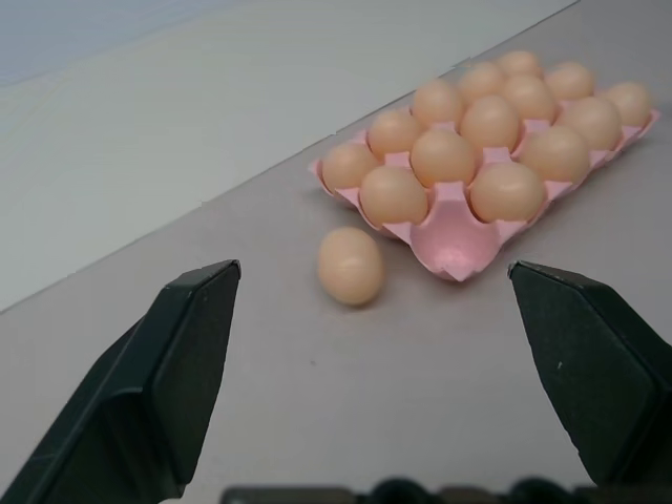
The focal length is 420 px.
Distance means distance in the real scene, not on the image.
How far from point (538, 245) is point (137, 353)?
0.816 feet

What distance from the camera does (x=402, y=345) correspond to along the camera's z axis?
21.2cm

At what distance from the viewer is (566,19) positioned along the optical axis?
0.479 m

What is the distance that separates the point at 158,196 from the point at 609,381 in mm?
318

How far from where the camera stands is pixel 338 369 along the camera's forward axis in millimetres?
206

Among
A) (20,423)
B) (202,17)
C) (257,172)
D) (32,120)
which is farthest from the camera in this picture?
(202,17)

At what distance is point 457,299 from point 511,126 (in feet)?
0.422

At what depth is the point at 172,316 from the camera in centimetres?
7.0

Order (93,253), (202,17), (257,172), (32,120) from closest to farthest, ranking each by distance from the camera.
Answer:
(93,253)
(257,172)
(32,120)
(202,17)

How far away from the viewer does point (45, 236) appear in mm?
298

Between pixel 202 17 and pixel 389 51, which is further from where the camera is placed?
pixel 202 17

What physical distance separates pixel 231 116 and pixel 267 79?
0.077 meters

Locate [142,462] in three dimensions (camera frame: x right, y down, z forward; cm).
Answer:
(-3.0, 3.2, 6.3)

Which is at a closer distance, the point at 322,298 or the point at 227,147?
the point at 322,298

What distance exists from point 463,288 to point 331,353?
8.5 centimetres

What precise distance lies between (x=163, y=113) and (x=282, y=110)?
0.407ft

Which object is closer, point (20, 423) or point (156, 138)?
point (20, 423)

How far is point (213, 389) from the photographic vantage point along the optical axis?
8.1 centimetres

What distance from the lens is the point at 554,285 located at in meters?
0.085

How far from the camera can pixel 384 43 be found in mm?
476

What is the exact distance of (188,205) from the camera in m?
0.309

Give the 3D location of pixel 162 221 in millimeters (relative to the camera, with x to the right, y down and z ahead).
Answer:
(-126, -25, 299)

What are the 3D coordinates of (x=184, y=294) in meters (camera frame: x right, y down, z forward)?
(-0.028, 0.007, 0.075)
